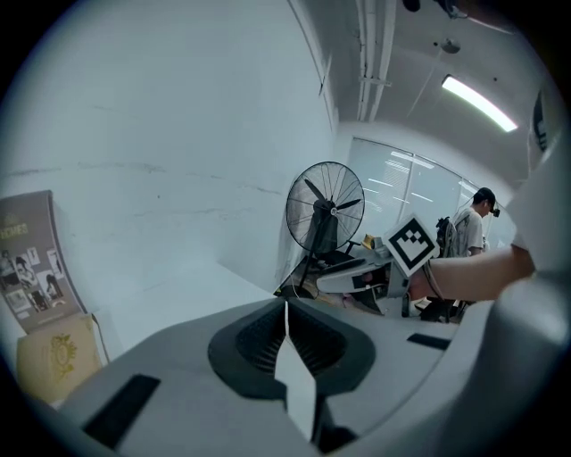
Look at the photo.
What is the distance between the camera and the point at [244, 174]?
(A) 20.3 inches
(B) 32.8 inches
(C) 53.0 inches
(A)

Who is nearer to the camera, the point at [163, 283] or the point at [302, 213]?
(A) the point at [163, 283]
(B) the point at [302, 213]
(A)

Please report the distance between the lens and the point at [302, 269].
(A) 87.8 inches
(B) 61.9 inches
(A)

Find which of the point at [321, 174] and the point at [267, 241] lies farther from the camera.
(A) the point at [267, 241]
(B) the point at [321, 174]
(B)

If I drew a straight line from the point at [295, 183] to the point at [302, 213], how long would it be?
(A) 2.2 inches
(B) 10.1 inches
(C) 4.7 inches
(B)

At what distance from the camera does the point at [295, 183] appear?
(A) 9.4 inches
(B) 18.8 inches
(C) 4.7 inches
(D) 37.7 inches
(D)

